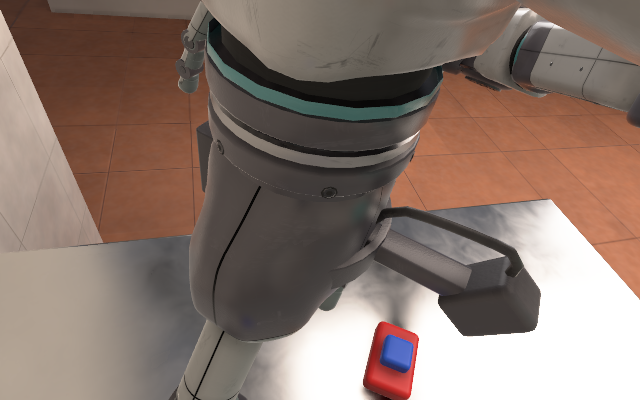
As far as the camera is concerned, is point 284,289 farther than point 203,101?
No

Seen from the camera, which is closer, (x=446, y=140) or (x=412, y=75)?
(x=412, y=75)

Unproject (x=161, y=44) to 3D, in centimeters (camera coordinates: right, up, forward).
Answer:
(-120.6, 118.3, 282.5)

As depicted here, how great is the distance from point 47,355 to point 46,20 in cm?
331.1

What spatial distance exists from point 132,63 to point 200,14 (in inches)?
106.47

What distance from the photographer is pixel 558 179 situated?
2.406 metres

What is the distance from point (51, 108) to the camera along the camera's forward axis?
2124 millimetres

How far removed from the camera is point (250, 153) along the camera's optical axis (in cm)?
8.6

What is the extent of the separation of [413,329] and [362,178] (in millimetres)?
519

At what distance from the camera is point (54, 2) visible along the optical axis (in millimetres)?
2868

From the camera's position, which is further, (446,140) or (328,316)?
(446,140)

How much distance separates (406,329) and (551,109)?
3.235m

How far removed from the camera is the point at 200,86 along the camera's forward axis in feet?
8.244

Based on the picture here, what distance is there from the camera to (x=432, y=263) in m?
0.121

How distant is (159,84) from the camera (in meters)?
2.455

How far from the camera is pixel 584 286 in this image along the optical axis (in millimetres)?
658

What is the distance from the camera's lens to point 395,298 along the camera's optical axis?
1.910 ft

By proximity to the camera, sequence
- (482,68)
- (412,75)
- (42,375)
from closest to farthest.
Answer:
(412,75)
(42,375)
(482,68)

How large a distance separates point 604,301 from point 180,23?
341.4 centimetres

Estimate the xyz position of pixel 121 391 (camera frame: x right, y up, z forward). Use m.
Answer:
(-0.235, -0.226, 0.439)

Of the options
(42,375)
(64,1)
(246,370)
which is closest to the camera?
(246,370)

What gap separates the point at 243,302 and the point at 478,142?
2.735 m

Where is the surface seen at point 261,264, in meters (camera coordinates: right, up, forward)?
(-0.015, -0.017, 0.097)
